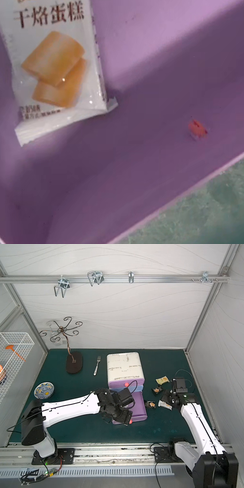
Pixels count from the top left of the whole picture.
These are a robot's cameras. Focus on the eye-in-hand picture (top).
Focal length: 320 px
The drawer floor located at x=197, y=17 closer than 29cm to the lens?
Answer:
Yep
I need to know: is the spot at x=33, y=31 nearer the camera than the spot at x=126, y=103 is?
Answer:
Yep
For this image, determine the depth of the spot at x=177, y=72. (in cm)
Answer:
17.8cm
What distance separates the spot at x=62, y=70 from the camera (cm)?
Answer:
15.8cm
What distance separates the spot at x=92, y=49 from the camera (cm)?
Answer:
15.8cm
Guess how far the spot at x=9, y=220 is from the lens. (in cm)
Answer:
15.7cm
